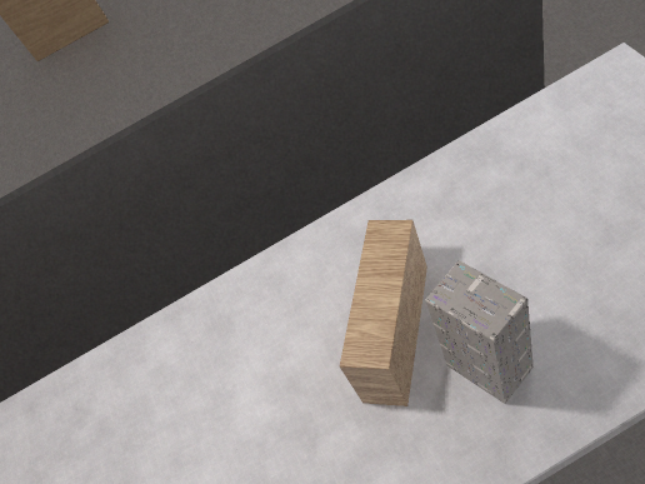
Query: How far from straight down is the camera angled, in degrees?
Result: 40
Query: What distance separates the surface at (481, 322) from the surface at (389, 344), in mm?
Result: 132
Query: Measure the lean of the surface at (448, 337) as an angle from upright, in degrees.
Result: 0
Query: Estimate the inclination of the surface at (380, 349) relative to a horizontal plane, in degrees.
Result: 0
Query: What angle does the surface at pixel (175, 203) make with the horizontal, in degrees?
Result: 90
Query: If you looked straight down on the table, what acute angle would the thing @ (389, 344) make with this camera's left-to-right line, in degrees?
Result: 78
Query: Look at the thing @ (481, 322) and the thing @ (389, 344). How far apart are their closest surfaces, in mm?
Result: 46
